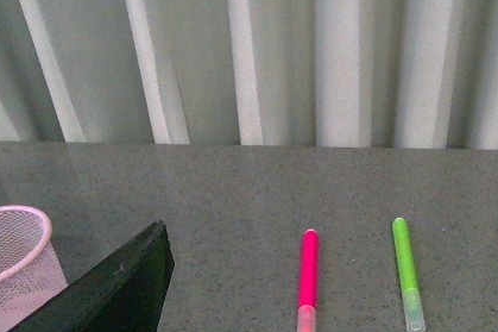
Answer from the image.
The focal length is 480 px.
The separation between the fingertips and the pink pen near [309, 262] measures 361 mm.
